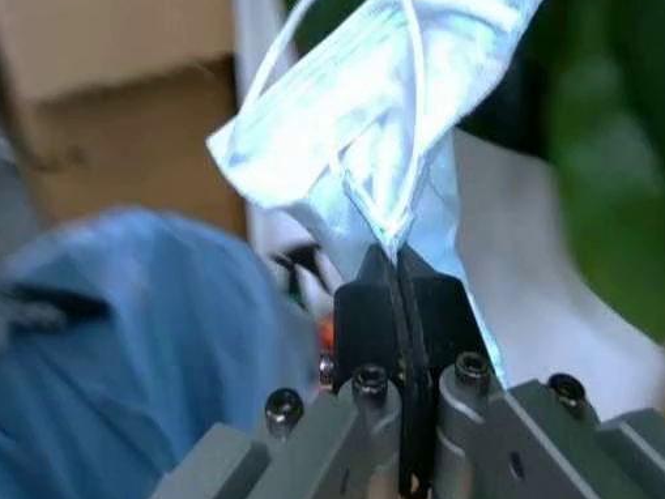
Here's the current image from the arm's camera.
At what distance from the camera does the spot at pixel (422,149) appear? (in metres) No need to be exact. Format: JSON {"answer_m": 0.14}
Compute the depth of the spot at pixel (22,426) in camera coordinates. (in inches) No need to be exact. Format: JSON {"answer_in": 10}
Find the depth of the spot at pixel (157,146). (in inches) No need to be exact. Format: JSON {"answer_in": 30}
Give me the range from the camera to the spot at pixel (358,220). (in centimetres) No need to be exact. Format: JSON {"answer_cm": 15}
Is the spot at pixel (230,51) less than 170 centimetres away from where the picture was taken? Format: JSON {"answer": true}
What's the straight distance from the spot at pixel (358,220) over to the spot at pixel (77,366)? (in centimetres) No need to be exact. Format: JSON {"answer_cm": 23}
